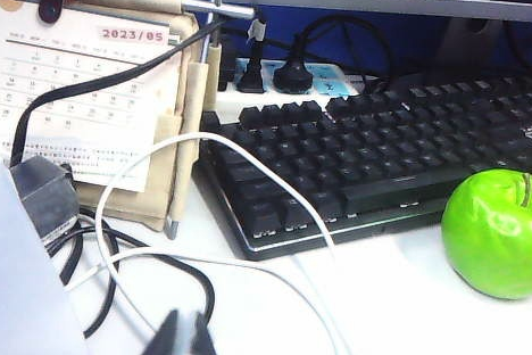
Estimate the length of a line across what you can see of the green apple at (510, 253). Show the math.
Actual span ≈ 8.2 cm
Opposite edges: (510, 170), (510, 299)
Apparent span = 299 - 170 = 129 px
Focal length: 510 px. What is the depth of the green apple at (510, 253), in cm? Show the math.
Depth = focal length · actual span / apparent span = 510 · 8.2 / 129 = 32.4 cm
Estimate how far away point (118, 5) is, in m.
0.341
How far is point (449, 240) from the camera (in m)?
0.343
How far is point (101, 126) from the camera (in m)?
0.344
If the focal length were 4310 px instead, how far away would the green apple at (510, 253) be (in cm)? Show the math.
Depth = focal length · actual span / apparent span = 4310 · 8.2 / 129 = 274.0 cm
